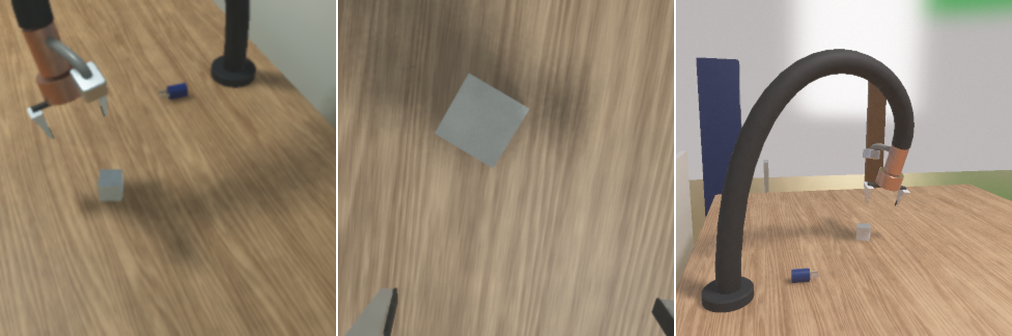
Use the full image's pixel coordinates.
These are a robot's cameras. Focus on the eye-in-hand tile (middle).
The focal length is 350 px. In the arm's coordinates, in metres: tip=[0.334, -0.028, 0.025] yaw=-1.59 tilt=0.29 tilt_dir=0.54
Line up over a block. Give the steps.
Block: at (481, 120)
Going straight down, the gripper lands at: (520, 205)
Gap right in the picture: about -0.023 m
Gap up in the picture: about 0.052 m
Picture right, in the arm's axes = (cos(yaw), sin(yaw)) = (cos(-1.59), sin(-1.59)) = (-0.019, -1.000)
Picture up, in the arm's axes = (-sin(yaw), cos(yaw)) = (1.000, -0.019)
Move = gap right * picture right + gap up * picture up = -0.023 * (-0.019, -1.000) + 0.052 * (1.000, -0.019) = (0.052, 0.022) m
Goal = tip + move = (0.334, -0.028) + (0.052, 0.022) = (0.386, -0.006) m
Length of the move = sqrt(0.052^2 + 0.022^2) = 0.056 m
Lined up before moving (within 0.02 m)? 0.056 >= 0.02, so no
